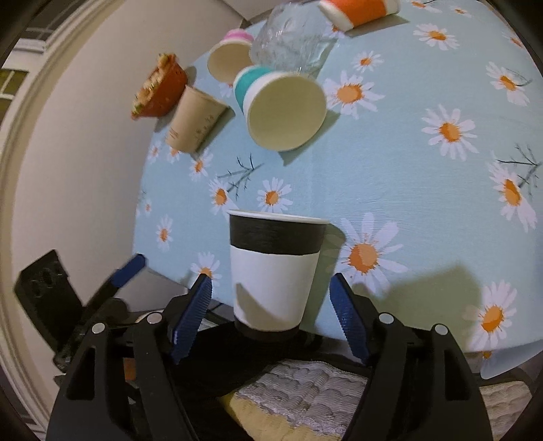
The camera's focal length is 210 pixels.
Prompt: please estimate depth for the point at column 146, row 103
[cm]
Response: Somewhere near 32.0 cm.

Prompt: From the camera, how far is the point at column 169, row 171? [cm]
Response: Approximately 33.8 cm.

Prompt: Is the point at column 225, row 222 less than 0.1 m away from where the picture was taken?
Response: no

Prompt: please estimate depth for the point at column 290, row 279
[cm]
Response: I'd say 13.3 cm.

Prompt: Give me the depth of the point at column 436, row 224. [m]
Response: Roughly 0.116 m from the viewpoint.

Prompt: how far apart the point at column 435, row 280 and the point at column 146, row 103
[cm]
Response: I get 51.9 cm.

